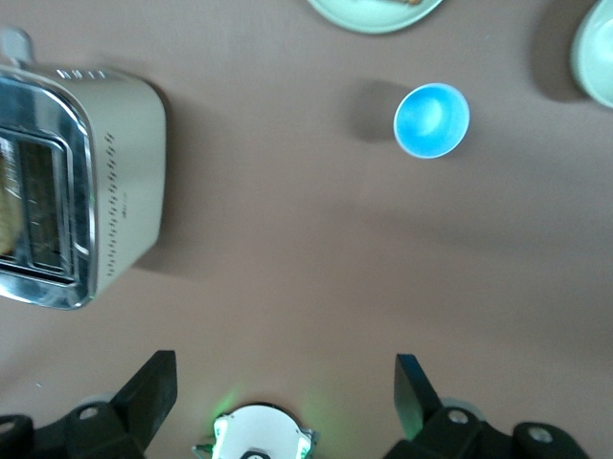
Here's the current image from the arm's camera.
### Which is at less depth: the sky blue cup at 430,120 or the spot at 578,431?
The sky blue cup at 430,120

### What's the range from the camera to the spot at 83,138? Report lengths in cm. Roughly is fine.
Around 34 cm

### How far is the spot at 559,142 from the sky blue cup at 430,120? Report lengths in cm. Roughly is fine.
Around 17 cm

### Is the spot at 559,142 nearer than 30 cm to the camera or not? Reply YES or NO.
NO

